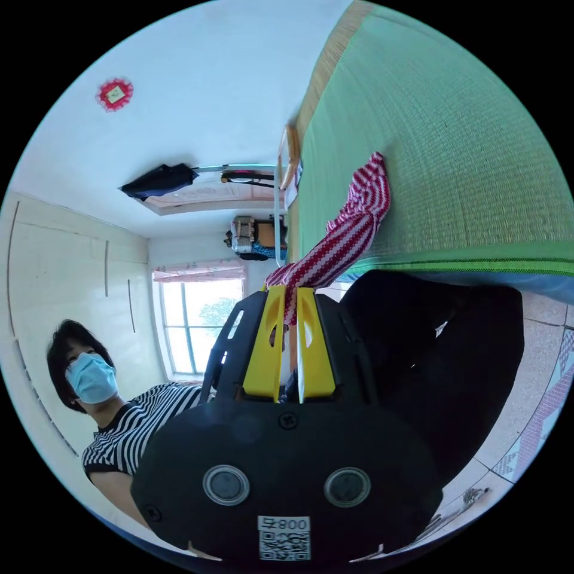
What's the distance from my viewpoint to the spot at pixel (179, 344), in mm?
roughly 4056 millimeters
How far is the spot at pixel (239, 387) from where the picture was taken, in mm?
roughly 60 millimeters
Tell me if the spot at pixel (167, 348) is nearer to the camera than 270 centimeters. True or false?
false
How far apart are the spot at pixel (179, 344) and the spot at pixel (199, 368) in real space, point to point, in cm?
roughly 90.8 centimeters
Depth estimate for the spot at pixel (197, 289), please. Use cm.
roughly 387.0 centimeters
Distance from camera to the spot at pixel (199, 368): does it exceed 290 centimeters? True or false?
true
